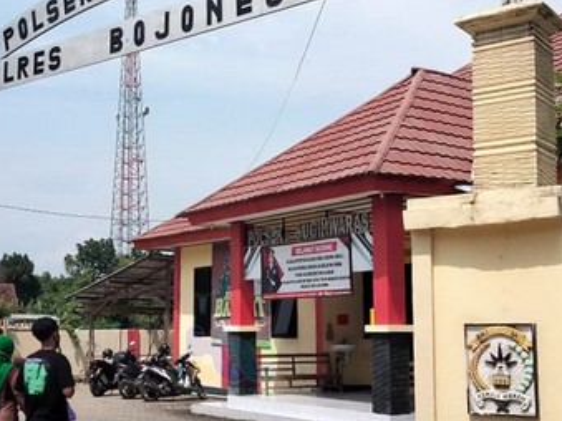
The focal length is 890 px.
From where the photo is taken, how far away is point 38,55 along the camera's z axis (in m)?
8.52

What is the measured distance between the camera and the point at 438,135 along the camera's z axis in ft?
42.6

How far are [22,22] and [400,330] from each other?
6106 mm

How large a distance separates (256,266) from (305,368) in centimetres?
365

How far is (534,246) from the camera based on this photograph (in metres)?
4.47

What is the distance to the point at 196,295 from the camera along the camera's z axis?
19.1 meters

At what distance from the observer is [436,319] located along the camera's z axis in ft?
15.5

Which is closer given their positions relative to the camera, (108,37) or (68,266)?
(108,37)

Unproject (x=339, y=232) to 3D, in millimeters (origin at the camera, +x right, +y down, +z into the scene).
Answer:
(821, 322, 12717)

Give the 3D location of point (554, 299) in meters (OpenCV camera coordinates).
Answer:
(1.32, 0.43, 4.38)

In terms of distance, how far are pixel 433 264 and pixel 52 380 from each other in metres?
3.90

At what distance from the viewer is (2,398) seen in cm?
783

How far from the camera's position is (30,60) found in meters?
8.58

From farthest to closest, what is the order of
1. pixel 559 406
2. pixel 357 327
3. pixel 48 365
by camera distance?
pixel 357 327 → pixel 48 365 → pixel 559 406

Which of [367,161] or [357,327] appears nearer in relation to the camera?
[367,161]

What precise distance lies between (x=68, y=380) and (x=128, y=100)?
37.1 m

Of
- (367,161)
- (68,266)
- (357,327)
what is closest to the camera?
(367,161)

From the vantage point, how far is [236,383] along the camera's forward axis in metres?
14.3

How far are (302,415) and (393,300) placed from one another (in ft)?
7.93

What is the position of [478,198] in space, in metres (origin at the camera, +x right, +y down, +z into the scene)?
(1.00, -0.06, 4.59)

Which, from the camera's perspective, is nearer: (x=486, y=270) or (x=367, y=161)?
(x=486, y=270)

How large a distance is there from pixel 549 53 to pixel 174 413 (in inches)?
448

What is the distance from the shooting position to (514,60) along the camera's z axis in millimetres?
4902
